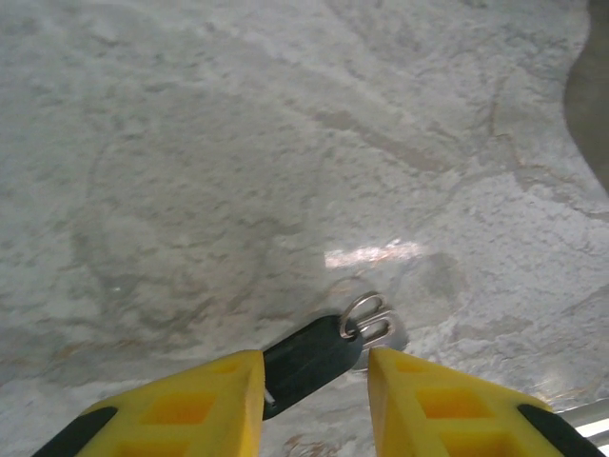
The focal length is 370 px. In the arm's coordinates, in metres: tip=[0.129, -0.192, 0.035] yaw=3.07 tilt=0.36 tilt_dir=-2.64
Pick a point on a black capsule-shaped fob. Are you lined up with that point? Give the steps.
Black capsule-shaped fob: pixel (304, 354)
Spot straight below the gripper: (290, 322)
Gap right in the picture: about 0.004 m
Gap up in the picture: about -0.010 m
Picture right, in the arm's axes = (cos(yaw), sin(yaw)) = (cos(3.07), sin(3.07)) = (-0.997, 0.072)
Picture up, in the arm's axes = (-sin(yaw), cos(yaw)) = (-0.072, -0.997)
Move = gap right * picture right + gap up * picture up = 0.004 * (-0.997, 0.072) + (-0.010) * (-0.072, -0.997) = (-0.003, 0.010) m
Target = tip + move = (0.129, -0.192) + (-0.003, 0.010) = (0.126, -0.182) m
Length of the move = sqrt((-0.003)^2 + 0.010^2) = 0.010 m
Lined up (within 0.02 m)? 0.010 < 0.02, so yes
